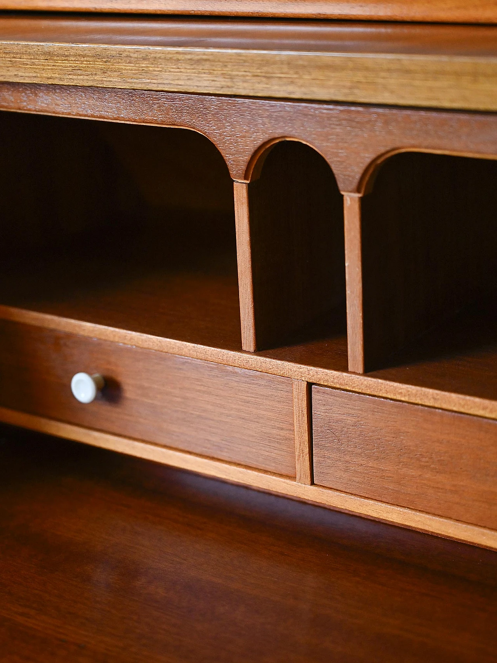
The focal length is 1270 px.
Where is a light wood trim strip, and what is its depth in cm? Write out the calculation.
Location: (354, 282)
Edge pixels: (351, 195), (357, 372)
Size in pixels = sqrt((357 - 351)**2 + (372 - 195)**2) = 177 px
Actual size ~ 10.4 cm
Depth = focal length * actual size / size in pixels = 1270 * 10.4 / 177 = 74.6 cm
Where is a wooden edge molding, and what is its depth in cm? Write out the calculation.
Location: (244, 267)
Edge pixels: (240, 181), (249, 351)
Size in pixels = sqrt((249 - 240)**2 + (351 - 181)**2) = 170 px
Actual size ~ 10.6 cm
Depth = focal length * actual size / size in pixels = 1270 * 10.6 / 170 = 79.2 cm
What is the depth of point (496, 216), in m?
0.871
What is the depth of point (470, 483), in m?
0.756
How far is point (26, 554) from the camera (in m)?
0.841
